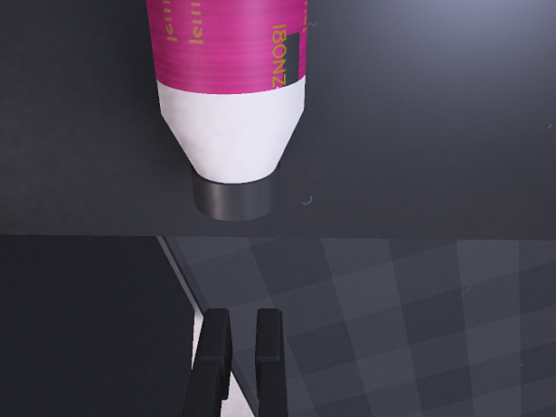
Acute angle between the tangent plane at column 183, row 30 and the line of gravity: 58°
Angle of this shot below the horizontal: 59°
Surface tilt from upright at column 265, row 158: 52°
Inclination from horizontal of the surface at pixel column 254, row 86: 16°
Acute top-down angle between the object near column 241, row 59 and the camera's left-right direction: 90°
